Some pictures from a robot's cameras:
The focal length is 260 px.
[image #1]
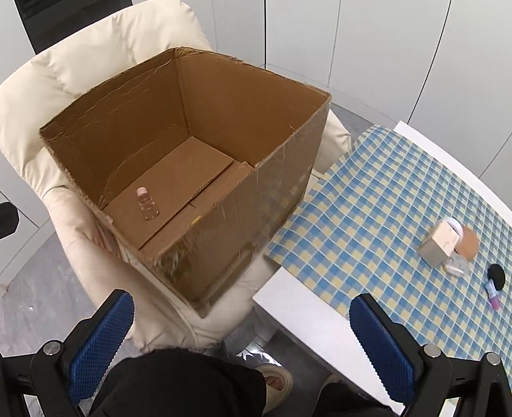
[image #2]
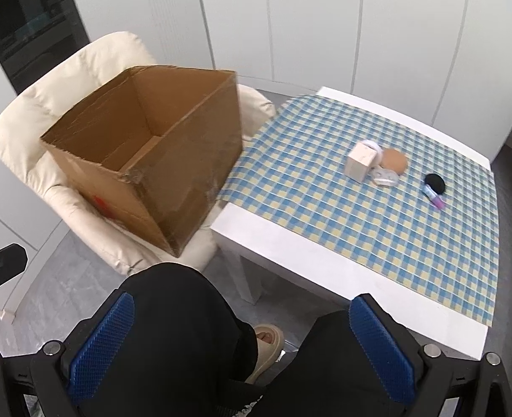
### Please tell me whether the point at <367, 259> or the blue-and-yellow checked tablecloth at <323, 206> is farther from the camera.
blue-and-yellow checked tablecloth at <323, 206>

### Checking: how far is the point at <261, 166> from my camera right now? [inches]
20.0

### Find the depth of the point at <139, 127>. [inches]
24.1

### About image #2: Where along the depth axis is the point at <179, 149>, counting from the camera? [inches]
13.8

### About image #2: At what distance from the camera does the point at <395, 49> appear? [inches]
36.0

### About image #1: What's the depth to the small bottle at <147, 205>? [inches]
17.1

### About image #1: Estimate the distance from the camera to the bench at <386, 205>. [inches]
16.2

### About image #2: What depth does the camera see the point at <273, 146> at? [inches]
21.4

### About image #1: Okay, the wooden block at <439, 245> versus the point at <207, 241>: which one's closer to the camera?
point at <207, 241>

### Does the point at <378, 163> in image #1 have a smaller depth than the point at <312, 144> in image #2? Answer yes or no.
Yes

